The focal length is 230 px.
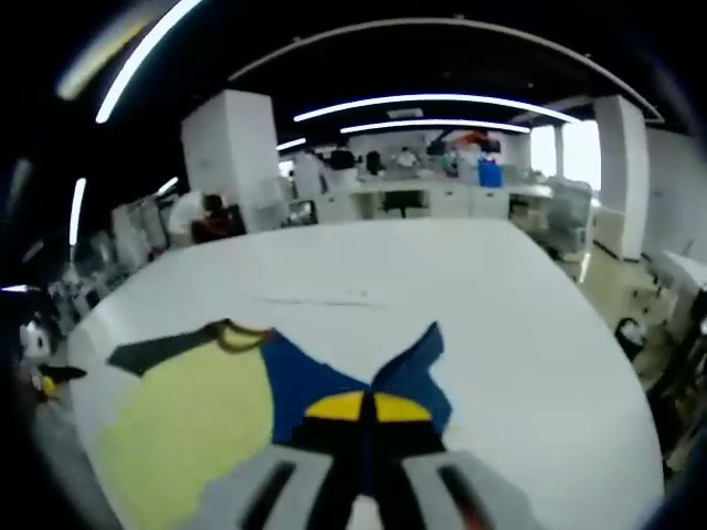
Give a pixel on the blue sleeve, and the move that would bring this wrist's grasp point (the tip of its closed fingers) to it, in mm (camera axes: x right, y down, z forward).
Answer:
[331, 381], offset (-53, 67, 152)

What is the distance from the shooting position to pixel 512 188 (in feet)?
6.149

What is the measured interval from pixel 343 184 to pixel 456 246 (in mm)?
1982

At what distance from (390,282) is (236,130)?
2.992 m

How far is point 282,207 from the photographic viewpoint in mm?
3093

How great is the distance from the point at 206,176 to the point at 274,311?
3043mm

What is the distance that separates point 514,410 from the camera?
7.70 inches

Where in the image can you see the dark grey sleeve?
(155,352)

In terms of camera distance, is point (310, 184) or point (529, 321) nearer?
point (529, 321)

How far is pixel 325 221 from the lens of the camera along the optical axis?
93.45 inches

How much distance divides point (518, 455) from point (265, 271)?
707 millimetres

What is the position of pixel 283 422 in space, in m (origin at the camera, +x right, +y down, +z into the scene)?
(-0.093, 0.157, 0.223)

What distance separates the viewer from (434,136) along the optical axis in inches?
205.93

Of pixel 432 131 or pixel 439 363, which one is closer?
pixel 439 363

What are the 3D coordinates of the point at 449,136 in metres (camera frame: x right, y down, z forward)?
(2.357, -4.173, 5.136)

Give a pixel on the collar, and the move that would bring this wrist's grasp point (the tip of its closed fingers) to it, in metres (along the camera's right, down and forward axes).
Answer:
(238, 334), offset (-0.247, 0.034, 0.256)

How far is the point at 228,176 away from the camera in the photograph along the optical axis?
2250mm

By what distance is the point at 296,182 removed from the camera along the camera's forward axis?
2277mm

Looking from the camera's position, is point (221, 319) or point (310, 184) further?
point (310, 184)

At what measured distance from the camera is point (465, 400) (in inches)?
8.92
